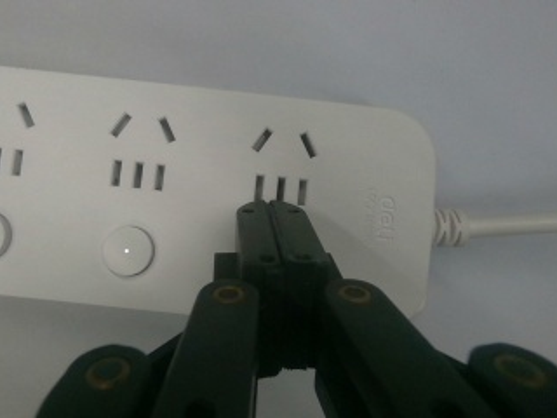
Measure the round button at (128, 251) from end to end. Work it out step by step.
Physical size: about 1.5 cm
Endpoints: (103, 251), (154, 251)
Apparent size = 154 - 103 = 51 px
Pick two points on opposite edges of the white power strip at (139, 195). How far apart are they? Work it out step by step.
Physical size: about 6.6 cm
Endpoints: (128, 307), (151, 84)
Apparent size = sqrt((151 - 128)^2 + (307 - 84)^2) = 224 px
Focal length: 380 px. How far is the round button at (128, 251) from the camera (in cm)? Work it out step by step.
Distance from the camera = focal length * physical size / apparent size = 380 * 1.5 / 51 = 11.2 cm
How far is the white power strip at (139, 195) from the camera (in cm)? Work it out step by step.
Distance from the camera = focal length * physical size / apparent size = 380 * 6.6 / 224 = 11.2 cm
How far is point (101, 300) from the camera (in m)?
0.109
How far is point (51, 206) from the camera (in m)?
0.110
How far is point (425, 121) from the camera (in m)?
0.146
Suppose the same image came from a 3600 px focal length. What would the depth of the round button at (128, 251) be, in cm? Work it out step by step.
Distance from the camera = focal length * physical size / apparent size = 3600 * 1.5 / 51 = 105.9 cm
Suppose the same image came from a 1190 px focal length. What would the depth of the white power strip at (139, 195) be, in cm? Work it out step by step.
Distance from the camera = focal length * physical size / apparent size = 1190 * 6.6 / 224 = 35.1 cm
